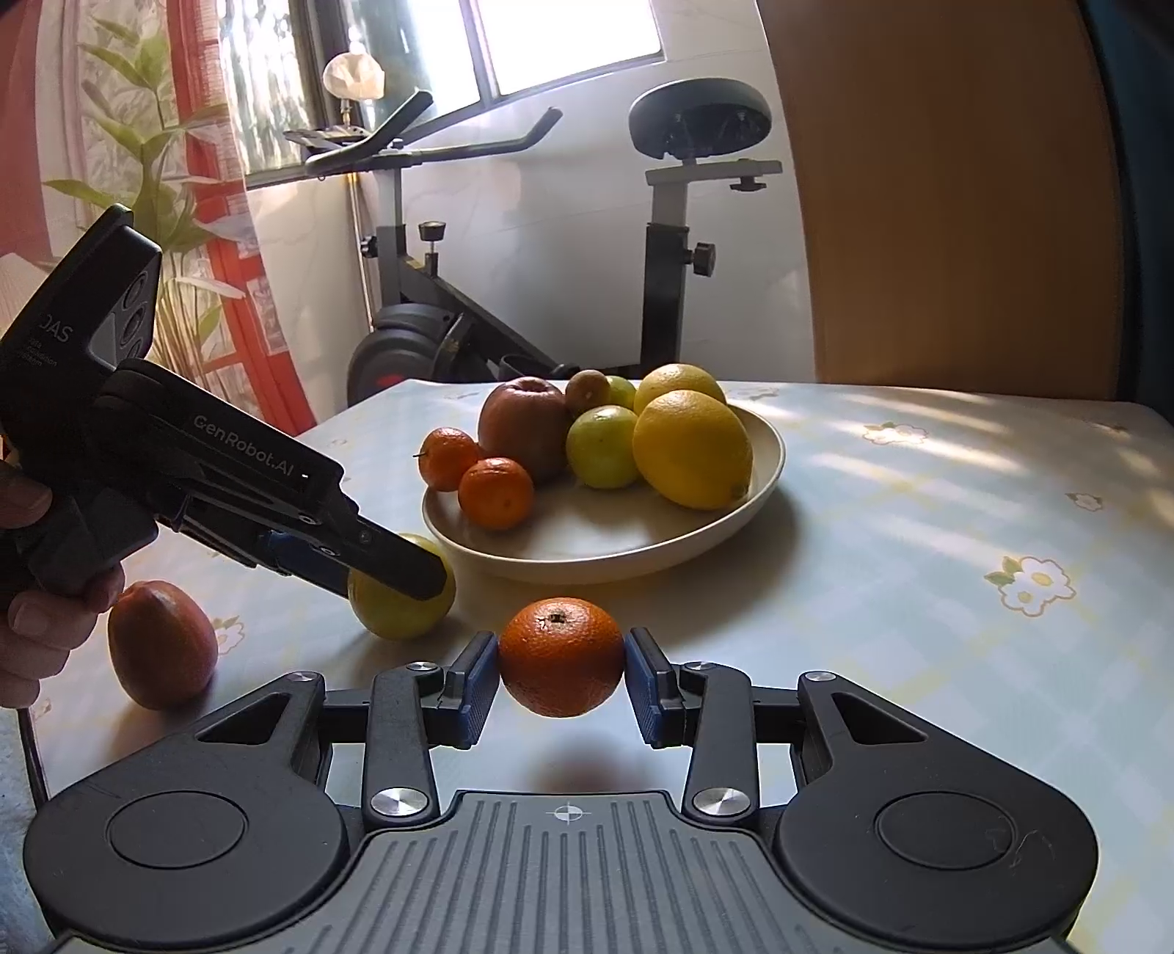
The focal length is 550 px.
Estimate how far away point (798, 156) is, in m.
0.355
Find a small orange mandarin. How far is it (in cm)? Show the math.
Position in the image: (560, 657)
Edges: (561, 596), (561, 718)
Size in the image = 718 - 596 = 122 px
Physical size: about 3.2 cm
Distance from the camera = focal length * physical size / size in the image = 550 * 3.2 / 122 = 14.4 cm
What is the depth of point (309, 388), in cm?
124.5
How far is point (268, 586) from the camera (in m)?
0.299
